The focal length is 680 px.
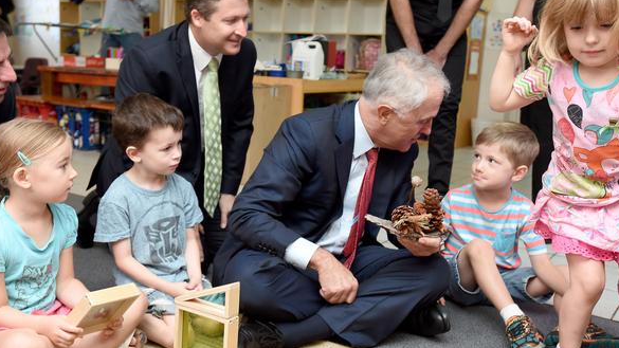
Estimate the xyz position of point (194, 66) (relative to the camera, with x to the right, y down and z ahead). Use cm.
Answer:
(-36, -34, 212)

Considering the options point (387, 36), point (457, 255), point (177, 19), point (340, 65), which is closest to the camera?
point (457, 255)

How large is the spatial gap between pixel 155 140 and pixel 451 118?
159 cm

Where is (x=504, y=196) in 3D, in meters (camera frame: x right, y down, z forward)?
(0.58, 0.07, 2.03)

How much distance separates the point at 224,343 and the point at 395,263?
0.62 m

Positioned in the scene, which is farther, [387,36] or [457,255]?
[387,36]

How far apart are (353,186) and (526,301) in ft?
2.48

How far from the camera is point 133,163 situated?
1.93 metres

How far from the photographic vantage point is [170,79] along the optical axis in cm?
208

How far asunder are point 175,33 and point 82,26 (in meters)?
3.79

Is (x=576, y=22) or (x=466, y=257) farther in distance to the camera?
(x=466, y=257)

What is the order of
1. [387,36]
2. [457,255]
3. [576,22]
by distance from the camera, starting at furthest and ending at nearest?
1. [387,36]
2. [457,255]
3. [576,22]

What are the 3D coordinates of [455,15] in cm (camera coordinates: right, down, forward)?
(63, -68, 292)

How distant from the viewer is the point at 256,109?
360 centimetres

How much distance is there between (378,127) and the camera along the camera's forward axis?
1653 mm

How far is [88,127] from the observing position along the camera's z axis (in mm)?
4740

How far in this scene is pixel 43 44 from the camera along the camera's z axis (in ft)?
26.7

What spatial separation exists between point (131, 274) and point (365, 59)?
401 centimetres

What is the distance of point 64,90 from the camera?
548 cm

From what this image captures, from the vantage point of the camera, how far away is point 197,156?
2.18 meters

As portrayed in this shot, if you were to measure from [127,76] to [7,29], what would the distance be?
16.9 inches

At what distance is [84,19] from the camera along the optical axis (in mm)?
7244

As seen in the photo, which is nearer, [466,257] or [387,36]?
[466,257]
